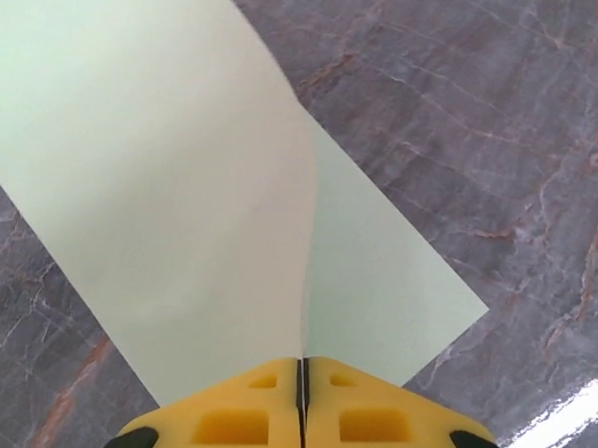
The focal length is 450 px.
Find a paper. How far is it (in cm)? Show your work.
Position in the image: (127, 109)
Opposite edges: (67, 275), (291, 91)
Size in the image = sqrt((291 - 67)^2 + (275 - 91)^2) = 290 px
Real size ≈ 9.8 cm
Distance from the camera = focal length * real size / size in the image = 450 * 9.8 / 290 = 15.2 cm
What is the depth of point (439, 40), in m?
0.154
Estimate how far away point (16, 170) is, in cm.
15.9
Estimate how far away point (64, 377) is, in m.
0.142
